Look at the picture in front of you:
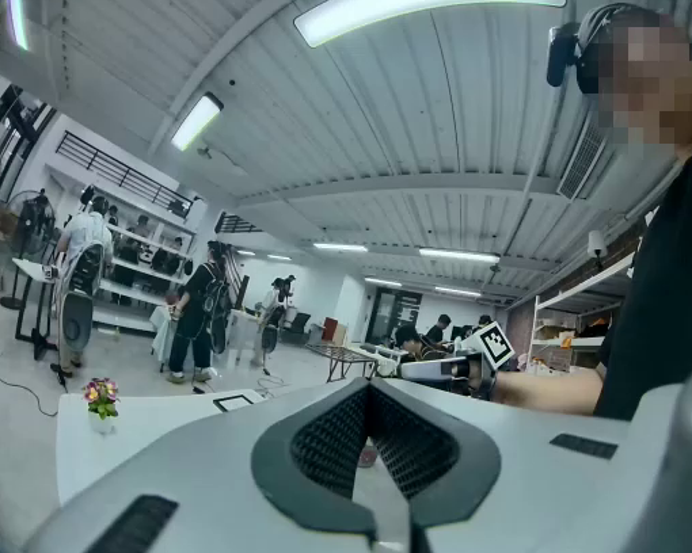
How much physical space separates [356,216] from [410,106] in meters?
2.174

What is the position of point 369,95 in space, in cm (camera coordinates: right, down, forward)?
(16.2, -145.8, 131.9)

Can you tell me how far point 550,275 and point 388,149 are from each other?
3.884m

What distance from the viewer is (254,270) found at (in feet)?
18.660

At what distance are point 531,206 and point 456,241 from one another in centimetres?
148.3

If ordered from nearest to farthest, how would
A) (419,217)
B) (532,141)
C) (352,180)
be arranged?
(532,141) < (352,180) < (419,217)

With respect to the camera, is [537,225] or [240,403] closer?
[240,403]

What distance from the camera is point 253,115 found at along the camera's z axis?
1758 mm

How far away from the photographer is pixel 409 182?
204.4cm

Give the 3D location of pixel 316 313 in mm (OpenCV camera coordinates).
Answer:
(-715, 907, 4934)

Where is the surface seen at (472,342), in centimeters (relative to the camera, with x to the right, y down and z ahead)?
(20.5, 10.9, 29.0)

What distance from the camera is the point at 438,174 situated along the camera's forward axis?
6.213 ft

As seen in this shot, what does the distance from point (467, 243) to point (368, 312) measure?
9.063 feet

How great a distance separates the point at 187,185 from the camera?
3.173 m

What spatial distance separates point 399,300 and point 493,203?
3080 millimetres

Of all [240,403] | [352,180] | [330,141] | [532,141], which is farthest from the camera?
[352,180]

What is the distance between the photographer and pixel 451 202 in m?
2.309

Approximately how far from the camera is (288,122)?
179.4 centimetres

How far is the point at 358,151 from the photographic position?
78.59 inches

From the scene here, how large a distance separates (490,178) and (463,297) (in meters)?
3.449

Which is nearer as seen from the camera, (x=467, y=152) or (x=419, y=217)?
(x=467, y=152)

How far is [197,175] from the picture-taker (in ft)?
10.595

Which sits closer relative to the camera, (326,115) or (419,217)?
(326,115)
